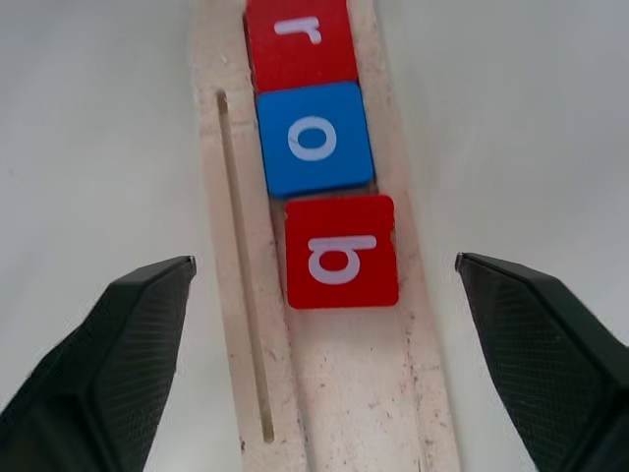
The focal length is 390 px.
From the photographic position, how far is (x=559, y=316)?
0.07 meters

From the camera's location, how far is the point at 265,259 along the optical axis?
119 mm

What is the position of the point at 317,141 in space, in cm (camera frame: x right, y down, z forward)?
(0.3, -2.8, 11.7)

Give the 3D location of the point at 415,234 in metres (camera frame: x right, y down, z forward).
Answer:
(0.032, 0.000, 0.118)

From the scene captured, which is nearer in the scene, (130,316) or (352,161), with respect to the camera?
(130,316)

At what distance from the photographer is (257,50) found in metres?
0.12

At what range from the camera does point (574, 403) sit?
61 millimetres

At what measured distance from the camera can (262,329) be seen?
0.383 ft

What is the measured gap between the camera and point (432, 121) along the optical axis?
0.13m

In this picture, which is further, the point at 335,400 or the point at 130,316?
the point at 335,400

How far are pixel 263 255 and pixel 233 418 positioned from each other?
0.05m

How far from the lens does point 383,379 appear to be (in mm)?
117

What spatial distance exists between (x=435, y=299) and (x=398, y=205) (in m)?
0.03

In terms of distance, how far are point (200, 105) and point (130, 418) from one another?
9.5 centimetres

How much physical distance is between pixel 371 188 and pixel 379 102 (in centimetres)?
2.8

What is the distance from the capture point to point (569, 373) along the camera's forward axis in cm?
6.2

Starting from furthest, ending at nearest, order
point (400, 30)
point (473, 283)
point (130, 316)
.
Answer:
point (400, 30), point (473, 283), point (130, 316)

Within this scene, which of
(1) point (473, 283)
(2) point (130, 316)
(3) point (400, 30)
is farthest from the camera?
(3) point (400, 30)

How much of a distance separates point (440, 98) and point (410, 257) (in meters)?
0.06

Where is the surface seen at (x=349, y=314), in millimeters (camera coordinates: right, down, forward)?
(12, 24, 118)

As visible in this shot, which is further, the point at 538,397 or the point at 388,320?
the point at 388,320

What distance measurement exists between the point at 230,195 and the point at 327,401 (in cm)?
7.0

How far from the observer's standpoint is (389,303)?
0.11 m
